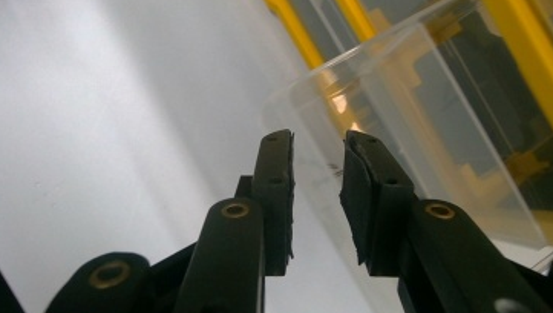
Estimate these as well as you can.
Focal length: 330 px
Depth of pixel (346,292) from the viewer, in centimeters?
Measured from the camera, pixel (346,292) is 32.2 cm away.
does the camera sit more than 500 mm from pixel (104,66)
No
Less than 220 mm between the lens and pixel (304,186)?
No
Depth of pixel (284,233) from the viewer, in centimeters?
From where the picture was taken, pixel (284,233) is about 8.5 cm away.
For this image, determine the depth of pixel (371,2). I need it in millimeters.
The distance from the camera to pixel (371,2) is 207 mm.
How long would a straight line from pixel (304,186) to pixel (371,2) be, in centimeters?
The straight-line distance between pixel (304,186) and pixel (371,2) is 17.5 cm.
